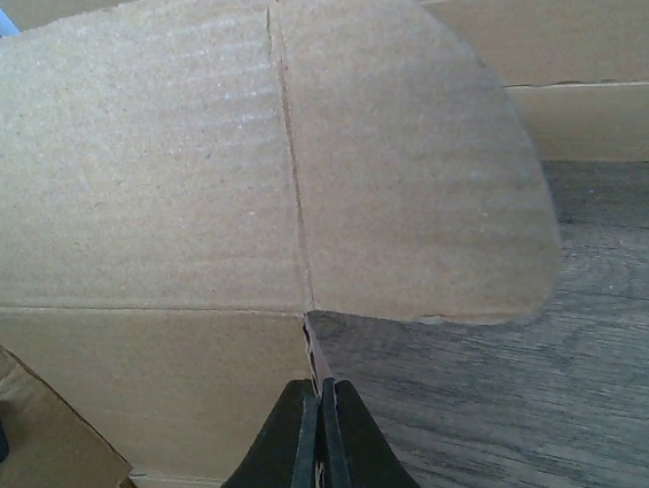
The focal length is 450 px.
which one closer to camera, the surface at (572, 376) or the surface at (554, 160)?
the surface at (572, 376)
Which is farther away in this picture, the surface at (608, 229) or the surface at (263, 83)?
the surface at (608, 229)
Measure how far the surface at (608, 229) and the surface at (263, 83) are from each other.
23.6 cm
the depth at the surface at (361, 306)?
8.0 cm
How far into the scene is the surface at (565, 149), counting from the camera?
26.5 cm
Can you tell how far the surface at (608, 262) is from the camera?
23.0 cm
